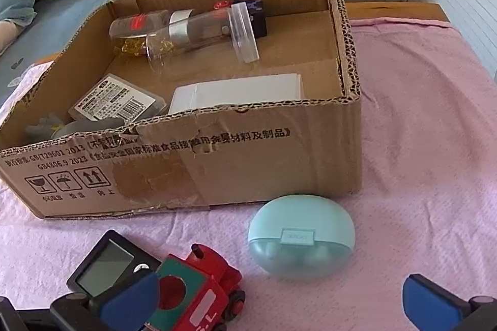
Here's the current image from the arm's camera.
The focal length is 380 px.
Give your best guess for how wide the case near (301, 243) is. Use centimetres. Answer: 5.9
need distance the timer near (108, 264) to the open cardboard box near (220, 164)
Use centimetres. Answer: 9.9
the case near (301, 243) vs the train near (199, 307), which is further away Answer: case
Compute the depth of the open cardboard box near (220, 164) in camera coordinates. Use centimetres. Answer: 20.9
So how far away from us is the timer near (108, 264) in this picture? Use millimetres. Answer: 221
